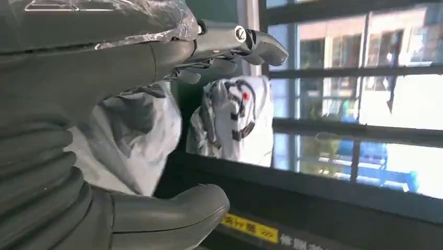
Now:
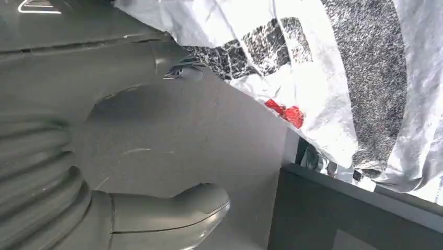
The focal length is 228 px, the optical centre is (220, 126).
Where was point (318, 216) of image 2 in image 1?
[167, 190]
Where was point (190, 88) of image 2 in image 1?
out of view
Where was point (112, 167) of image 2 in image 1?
out of view
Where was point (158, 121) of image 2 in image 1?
out of view
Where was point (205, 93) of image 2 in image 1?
out of view
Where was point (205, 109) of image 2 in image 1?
out of view
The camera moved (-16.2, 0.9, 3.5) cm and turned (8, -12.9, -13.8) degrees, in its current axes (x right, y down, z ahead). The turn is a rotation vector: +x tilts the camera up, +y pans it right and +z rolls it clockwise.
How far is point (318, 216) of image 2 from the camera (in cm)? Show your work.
Match in image 1: (167, 190)
Lens distortion: small
Without the rotation = (167, 190) rotated by (-8, 12.9, 13.8) degrees = (200, 214)
Parallax in x = 200 - 318 = -118 px
Pixels from centre = 200 - 220 = -20 px
Depth = (focal length * move right - pixels from centre * move ahead) / parallax = (228 * (-16.2) - (-20) * 3.5) / (-118) = (-3693.6 - (-70)) / (-118) = -3623.6 / (-118) = 30.7 cm
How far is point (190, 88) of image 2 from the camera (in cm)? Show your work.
Match in image 1: out of view, so can't triangulate
Estimated depth: about 19.2 cm
